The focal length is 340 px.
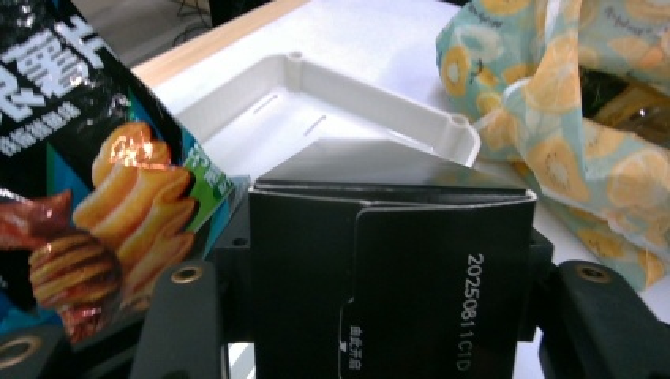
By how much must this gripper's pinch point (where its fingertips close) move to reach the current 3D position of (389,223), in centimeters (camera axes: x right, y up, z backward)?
(0.0, 0.0, 4.7)

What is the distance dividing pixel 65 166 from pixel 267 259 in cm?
11.7

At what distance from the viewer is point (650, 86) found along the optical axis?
287 mm

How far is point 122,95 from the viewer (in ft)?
0.529

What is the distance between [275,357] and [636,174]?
0.218 m

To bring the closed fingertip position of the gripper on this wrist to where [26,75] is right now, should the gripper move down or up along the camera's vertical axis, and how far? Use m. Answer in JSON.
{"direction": "up", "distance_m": 0.053}

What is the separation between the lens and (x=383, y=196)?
0.219ft

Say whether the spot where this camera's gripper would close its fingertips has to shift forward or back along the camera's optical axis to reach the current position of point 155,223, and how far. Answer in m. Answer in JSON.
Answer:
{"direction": "forward", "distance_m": 0.044}

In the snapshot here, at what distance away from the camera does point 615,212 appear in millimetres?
206

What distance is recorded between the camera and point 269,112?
0.319m

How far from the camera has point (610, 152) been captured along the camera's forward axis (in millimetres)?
199

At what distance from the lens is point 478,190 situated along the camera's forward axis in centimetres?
6.8

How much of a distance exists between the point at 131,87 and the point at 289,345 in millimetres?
153

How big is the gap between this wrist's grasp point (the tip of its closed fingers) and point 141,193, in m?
0.106

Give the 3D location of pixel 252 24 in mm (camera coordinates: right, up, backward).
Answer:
(-107, 215, -445)

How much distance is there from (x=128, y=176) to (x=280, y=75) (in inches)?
8.38

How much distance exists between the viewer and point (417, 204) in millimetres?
66

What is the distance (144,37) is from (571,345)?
6.548ft

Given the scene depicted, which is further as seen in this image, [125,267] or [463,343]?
[125,267]

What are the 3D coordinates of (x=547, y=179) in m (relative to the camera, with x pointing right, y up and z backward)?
(0.145, 0.006, -0.230)

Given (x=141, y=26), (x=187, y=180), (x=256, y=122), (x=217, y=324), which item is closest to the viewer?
(x=217, y=324)

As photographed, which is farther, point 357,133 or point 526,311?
point 357,133

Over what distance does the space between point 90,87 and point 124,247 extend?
0.074 metres

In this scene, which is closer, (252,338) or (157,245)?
(252,338)

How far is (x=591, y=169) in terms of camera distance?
202 millimetres

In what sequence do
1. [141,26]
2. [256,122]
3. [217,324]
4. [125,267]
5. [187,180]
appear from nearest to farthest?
[217,324] < [125,267] < [187,180] < [256,122] < [141,26]

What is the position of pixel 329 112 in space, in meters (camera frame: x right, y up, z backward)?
(-0.004, 0.072, -0.327)
